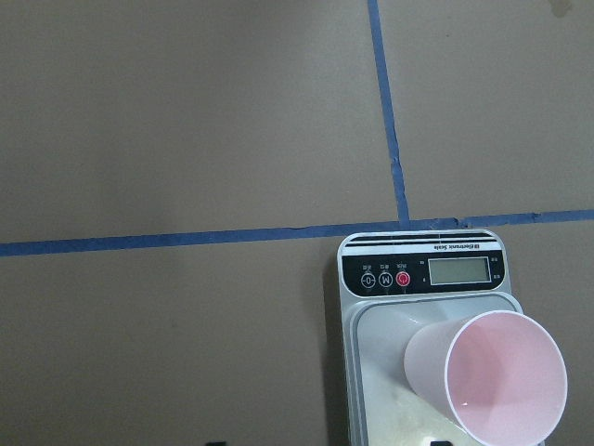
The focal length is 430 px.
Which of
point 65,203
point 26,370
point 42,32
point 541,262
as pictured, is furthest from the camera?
point 541,262

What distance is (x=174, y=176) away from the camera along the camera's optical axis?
0.36 m

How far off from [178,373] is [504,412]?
0.23 meters

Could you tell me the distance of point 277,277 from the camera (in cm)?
35.5

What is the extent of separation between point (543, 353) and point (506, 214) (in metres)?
0.17

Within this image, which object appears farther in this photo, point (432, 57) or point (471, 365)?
point (432, 57)

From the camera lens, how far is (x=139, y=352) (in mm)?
329

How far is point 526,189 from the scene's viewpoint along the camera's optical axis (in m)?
0.41

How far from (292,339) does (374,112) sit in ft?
0.70

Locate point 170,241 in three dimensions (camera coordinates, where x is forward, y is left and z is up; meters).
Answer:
(0.347, 0.102, -0.012)

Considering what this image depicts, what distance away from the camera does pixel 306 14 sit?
40.4 cm

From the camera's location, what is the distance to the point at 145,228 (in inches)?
13.65

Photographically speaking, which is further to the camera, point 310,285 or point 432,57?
point 432,57

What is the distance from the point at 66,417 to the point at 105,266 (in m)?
0.11

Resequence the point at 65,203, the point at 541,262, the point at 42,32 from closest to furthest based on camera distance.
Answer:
the point at 65,203 < the point at 42,32 < the point at 541,262

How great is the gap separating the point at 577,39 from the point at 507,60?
9.1 cm

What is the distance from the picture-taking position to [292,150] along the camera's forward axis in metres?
0.38

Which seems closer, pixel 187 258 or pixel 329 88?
pixel 187 258

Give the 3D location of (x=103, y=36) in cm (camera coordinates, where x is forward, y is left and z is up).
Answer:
(37.0, 16.7, 16.2)

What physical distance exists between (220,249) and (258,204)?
0.05m

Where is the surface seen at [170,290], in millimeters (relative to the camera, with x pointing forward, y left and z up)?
(341, 100, -51)

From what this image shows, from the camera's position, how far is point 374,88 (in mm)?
401

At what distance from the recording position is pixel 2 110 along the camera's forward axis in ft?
1.14
